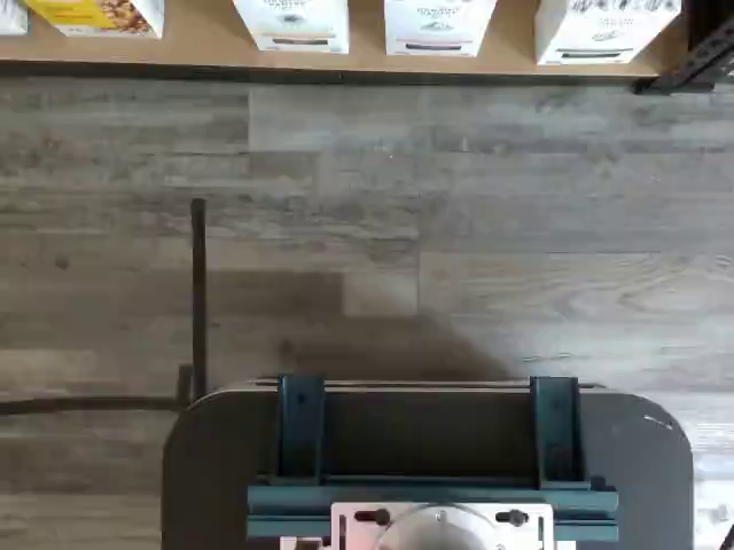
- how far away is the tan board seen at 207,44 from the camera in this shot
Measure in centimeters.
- Estimated at 92.6 centimeters.
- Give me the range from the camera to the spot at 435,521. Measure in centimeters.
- Depth: 54.0 centimeters.
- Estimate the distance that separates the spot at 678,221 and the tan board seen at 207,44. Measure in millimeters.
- The distance is about 695 millimeters.
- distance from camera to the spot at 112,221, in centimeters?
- 100.5 centimeters or so.
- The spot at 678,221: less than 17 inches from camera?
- no
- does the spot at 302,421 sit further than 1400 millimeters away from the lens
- no
